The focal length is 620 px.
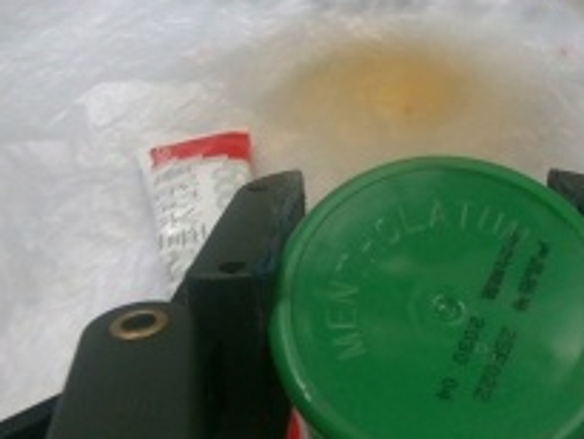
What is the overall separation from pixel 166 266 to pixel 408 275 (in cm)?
10.1

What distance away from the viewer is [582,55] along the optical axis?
232 millimetres

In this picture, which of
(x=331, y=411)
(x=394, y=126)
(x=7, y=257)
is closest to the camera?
(x=331, y=411)

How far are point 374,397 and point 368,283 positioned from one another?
0.040ft

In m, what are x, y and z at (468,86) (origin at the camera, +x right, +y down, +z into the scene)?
(0.063, -0.047, 0.218)

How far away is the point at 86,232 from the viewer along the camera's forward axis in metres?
0.175

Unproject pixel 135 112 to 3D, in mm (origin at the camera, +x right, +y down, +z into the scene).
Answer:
(-48, -33, 208)

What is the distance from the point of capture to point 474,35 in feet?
0.789

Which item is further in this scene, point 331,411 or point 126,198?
point 126,198

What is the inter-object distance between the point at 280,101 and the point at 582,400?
0.550ft

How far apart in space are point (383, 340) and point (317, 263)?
1.1 cm

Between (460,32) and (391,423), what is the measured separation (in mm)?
211

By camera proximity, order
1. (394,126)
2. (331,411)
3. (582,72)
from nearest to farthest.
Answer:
1. (331,411)
2. (394,126)
3. (582,72)

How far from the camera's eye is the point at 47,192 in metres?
0.185

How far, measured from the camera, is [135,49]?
0.230m

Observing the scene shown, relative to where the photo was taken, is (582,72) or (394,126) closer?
(394,126)

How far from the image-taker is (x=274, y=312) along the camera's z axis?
6.8 cm

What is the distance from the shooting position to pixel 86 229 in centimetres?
17.6

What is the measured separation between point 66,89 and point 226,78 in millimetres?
50

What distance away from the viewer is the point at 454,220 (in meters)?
0.069

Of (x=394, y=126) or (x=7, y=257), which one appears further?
(x=394, y=126)

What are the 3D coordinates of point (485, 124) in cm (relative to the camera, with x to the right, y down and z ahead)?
(6.5, -3.2, 20.4)

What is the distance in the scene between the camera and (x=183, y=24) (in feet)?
0.793
